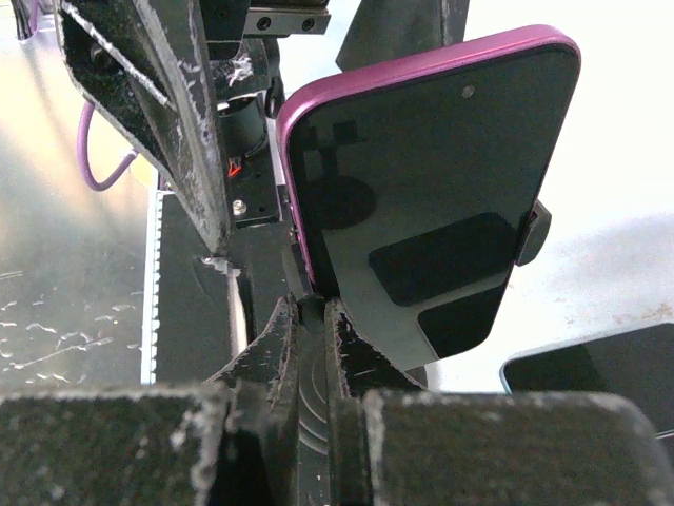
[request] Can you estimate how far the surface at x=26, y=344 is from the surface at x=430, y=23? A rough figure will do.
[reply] 14 inches
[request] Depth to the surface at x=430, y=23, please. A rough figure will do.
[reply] 6 inches
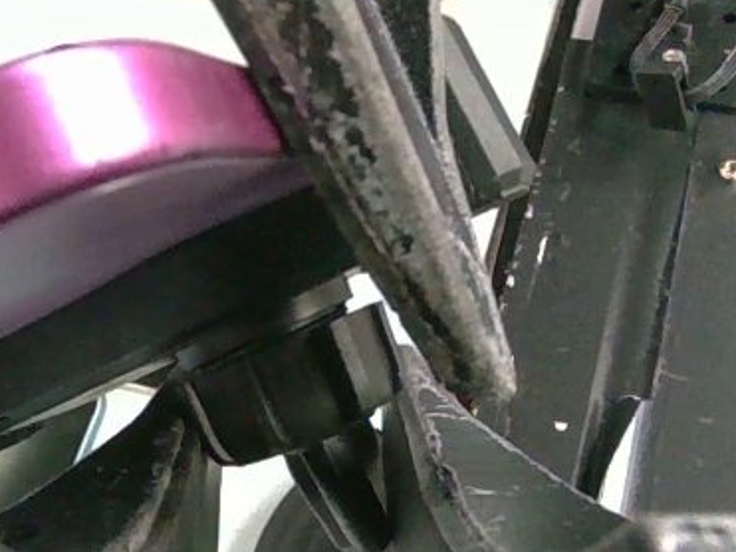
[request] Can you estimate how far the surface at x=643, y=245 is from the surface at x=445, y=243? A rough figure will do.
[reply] 11 inches
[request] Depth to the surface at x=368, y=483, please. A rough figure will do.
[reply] 4 inches
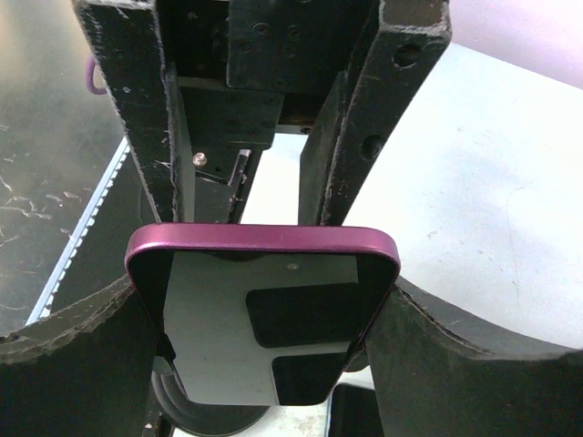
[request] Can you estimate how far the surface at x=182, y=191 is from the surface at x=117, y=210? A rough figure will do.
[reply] 10 inches
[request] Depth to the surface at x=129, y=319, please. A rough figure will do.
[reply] 4 inches
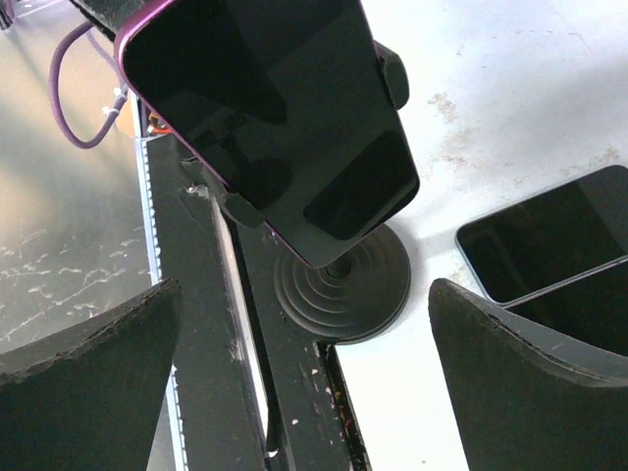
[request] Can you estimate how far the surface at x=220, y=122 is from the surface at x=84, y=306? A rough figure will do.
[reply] 13 inches
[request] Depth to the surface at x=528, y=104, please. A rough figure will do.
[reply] 15 inches
